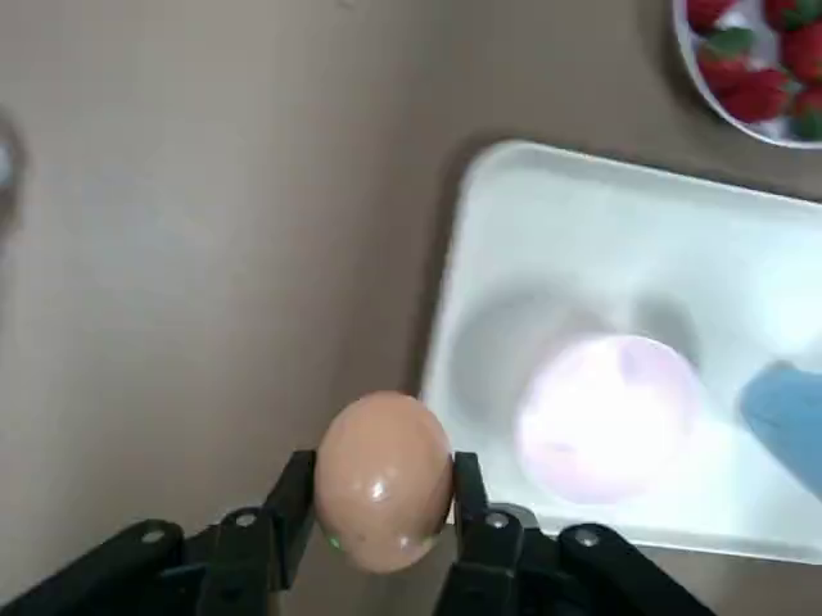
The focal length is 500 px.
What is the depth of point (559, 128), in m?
0.306
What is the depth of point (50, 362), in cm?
32.3
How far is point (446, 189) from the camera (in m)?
0.311
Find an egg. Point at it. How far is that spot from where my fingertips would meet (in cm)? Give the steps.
Where the fingertips would meet: at (386, 476), depth ≈ 15.6 cm
Egg: at (382, 478), depth ≈ 13.5 cm
Ahead = object depth - fingertip depth = 13.5 - 15.6 = -2.1 cm
Right of the fingertips ≈ 0.0 cm
Down from the fingertips ≈ -0.6 cm
Straight-line distance = sqrt(ahead^2 + right^2 + down^2) = sqrt((-2.1)^2 + 0.0^2 + (-0.6)^2) = 2.2 cm
